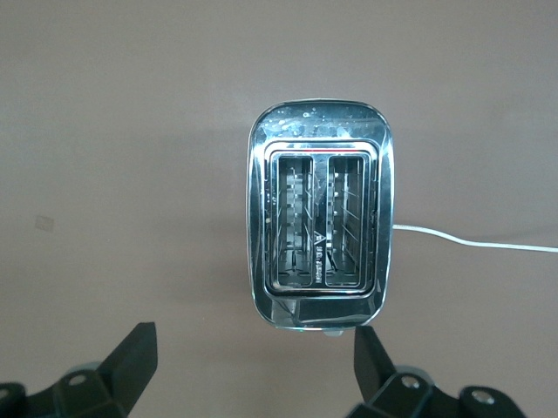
**Question:** Quick one: how much further out is point <391, 95> than point <292, 109>?
**Answer:** The depth of point <391, 95> exceeds that of point <292, 109> by 17.1 cm.

**Question:** How much distance separates the camera from point <341, 343>?
**Answer:** The depth of point <341, 343> is 56.8 cm.

**Question:** camera to point <160, 279> longer than camera to point <64, 401>?
**Answer:** Yes.

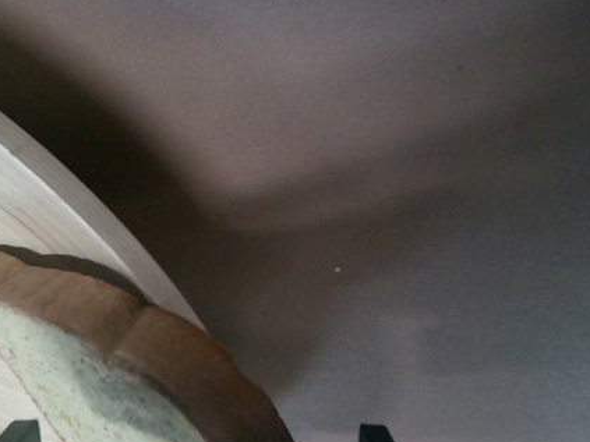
**Question:** How much distance separates the camera from point <427, 190>?
**Answer:** The depth of point <427, 190> is 14.9 cm.

**Question:** camera to point <253, 370> longer than camera to point <331, 128>?
**Answer:** Yes.

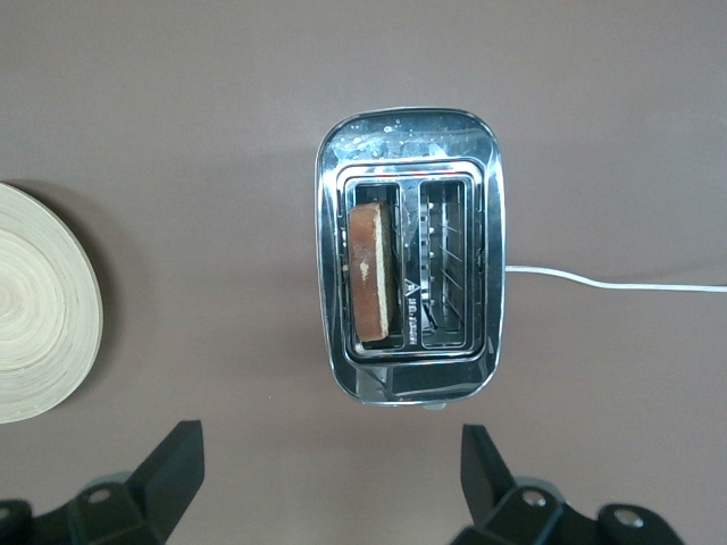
**Question:** How much distance separates the camera from point <654, 177>?
**Answer:** The depth of point <654, 177> is 53.0 cm.

